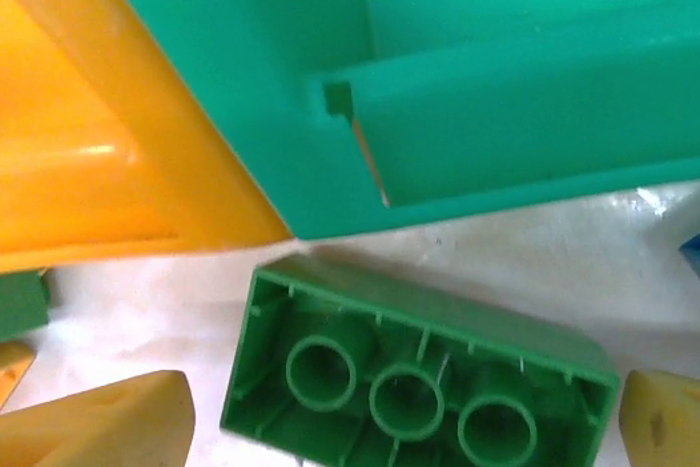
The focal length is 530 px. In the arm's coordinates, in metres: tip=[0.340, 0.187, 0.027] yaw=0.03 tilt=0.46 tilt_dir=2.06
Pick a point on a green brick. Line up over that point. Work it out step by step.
Green brick: pixel (417, 394)
Where the gripper would land: (411, 392)
Error right in the picture ≈ -0.001 m
Error up in the picture ≈ -0.005 m
Picture right, in the arm's axes = (cos(yaw), sin(yaw)) = (cos(0.03), sin(0.03)) = (1.000, 0.030)
Picture up, in the arm's axes = (-sin(yaw), cos(yaw)) = (-0.030, 1.000)
Move = error right * picture right + error up * picture up = -0.001 * (1.000, 0.030) + (-0.005) * (-0.030, 1.000) = (-0.001, -0.005) m
Goal = tip + move = (0.340, 0.187) + (-0.001, -0.005) = (0.339, 0.182) m
Distance to move = sqrt((-0.001)^2 + (-0.005)^2) = 0.005 m
Already lined up (within 0.02 m)? 0.005 < 0.02, so yes
